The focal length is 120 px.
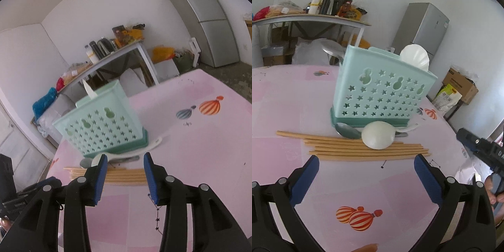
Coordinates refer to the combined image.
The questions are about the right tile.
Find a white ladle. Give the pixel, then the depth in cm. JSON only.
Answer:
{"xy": [379, 138], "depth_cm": 19.2}

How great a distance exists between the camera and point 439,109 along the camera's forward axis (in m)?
1.320

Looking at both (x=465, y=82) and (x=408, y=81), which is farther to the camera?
(x=465, y=82)

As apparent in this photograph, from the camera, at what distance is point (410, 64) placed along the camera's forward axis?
0.160 m

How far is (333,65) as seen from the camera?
1.311 meters

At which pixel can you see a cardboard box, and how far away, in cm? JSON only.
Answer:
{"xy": [461, 85], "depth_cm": 120.7}

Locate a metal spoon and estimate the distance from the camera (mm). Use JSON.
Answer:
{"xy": [348, 131], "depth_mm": 189}

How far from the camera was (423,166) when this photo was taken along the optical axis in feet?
0.306

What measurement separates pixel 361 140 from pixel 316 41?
1403 millimetres

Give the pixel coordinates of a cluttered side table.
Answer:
(312,19)

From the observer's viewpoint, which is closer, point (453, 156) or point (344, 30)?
point (453, 156)

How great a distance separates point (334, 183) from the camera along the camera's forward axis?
134mm

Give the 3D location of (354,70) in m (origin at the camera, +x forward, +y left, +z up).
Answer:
(0.139, 0.029, 0.071)

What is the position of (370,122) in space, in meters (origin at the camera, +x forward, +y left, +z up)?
(0.211, 0.014, 0.005)

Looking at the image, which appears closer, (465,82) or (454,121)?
(465,82)

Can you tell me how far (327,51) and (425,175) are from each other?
0.199 meters

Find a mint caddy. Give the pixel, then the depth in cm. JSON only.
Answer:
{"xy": [382, 91], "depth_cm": 18.3}

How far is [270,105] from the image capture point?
16.2cm

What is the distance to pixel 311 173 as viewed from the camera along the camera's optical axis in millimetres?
83

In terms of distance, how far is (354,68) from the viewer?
13.7 cm

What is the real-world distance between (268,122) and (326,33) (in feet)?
5.862

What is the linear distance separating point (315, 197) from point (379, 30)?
2344 millimetres

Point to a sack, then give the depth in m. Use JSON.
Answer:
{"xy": [447, 99], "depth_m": 1.270}
